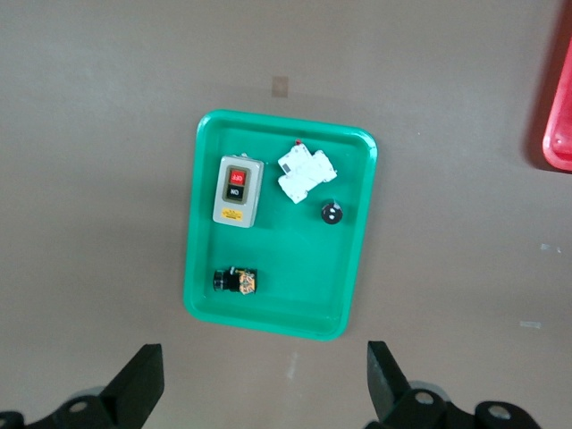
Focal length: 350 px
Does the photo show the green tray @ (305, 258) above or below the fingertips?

The green tray @ (305, 258) appears above the fingertips in the photo.

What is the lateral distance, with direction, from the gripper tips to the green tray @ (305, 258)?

From here, 3.6 cm to the right.

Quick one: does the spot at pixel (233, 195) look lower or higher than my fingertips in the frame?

The spot at pixel (233, 195) is higher in the frame.

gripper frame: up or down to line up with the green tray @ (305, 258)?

Go down.

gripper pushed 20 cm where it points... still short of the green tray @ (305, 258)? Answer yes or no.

Yes

